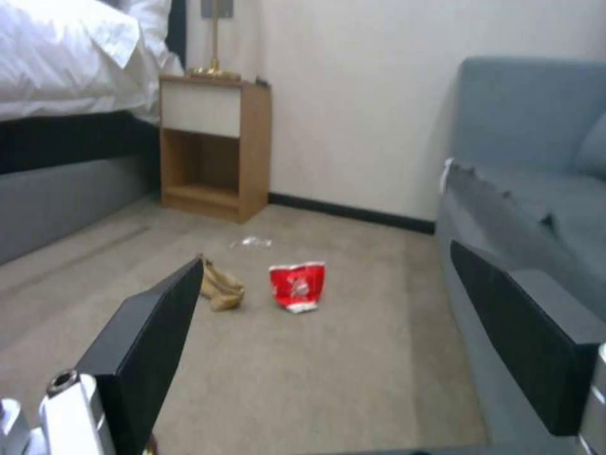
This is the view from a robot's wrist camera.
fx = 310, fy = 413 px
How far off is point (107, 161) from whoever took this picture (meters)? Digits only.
1.20
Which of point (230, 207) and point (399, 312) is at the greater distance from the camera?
point (230, 207)
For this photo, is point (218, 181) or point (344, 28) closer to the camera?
point (344, 28)
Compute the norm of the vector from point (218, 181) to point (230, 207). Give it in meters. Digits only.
0.32
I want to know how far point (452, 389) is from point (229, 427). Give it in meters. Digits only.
0.44
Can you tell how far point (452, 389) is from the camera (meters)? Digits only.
0.63
